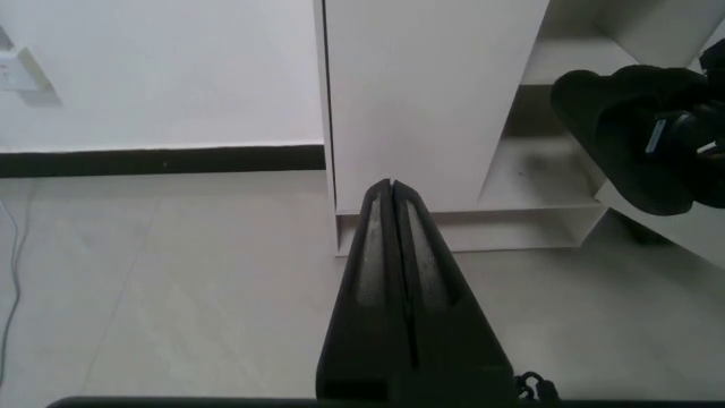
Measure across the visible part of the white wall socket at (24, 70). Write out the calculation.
Actual size ≈ 6.6 cm
Opposite edges: (24, 48), (24, 90)
Apparent size = 90 - 48 = 42 px
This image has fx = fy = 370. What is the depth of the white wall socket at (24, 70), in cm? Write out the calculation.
Distance = focal length * actual size / apparent size = 370 * 6.6 / 42 = 58.1 cm
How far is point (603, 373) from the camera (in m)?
0.556
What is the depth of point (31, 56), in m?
0.576
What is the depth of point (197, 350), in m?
0.547
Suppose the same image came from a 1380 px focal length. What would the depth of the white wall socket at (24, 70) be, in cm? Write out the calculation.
Distance = focal length * actual size / apparent size = 1380 * 6.6 / 42 = 216.9 cm
